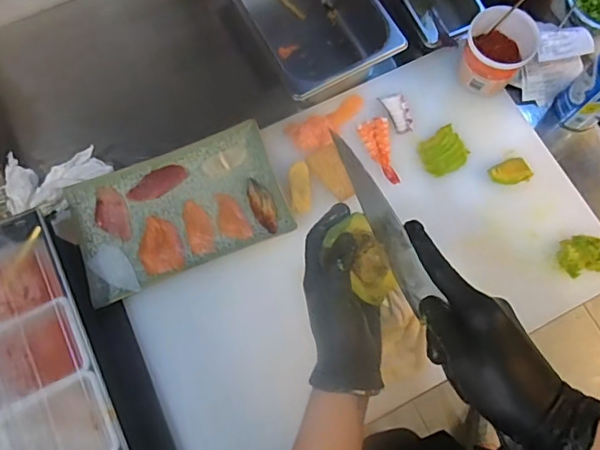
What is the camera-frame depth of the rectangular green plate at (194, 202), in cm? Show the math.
Edge pixels: (79, 249), (274, 172)
Actual size parallel to the image plane ≈ 27.5 cm
Size in the image = √((274 - 79)² + (249 - 172)²) = 210 px
Focal length ≈ 490 px
Distance from the camera = focal length · actual size / size in the image = 490 · 27.5 / 210 = 64.2 cm
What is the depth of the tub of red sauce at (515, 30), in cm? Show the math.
Edge pixels: (497, 5), (496, 93)
Actual size parallel to the image plane ≈ 11.9 cm
Size in the image = √((497 - 496)² + (93 - 5)²) = 88 px
Distance from the camera = focal length · actual size / size in the image = 490 · 11.9 / 88 = 66.3 cm
